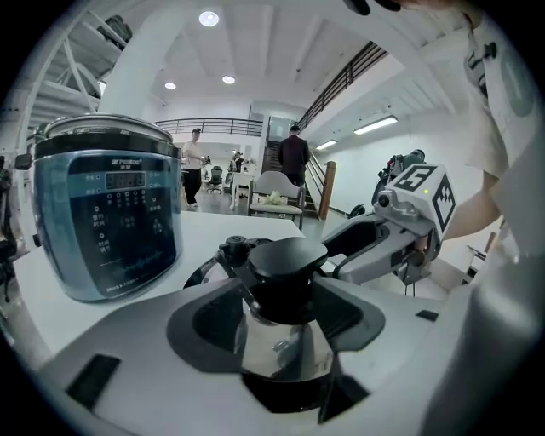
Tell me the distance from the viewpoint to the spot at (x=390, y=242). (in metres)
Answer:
Roughly 0.11 meters.
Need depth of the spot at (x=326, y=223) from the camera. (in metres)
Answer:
Looks like 2.63 meters.
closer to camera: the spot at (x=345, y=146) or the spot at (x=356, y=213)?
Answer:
Closer: the spot at (x=356, y=213)
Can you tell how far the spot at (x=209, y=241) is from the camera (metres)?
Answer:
That's 0.31 meters.
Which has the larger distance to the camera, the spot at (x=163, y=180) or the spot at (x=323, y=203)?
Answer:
I think the spot at (x=323, y=203).
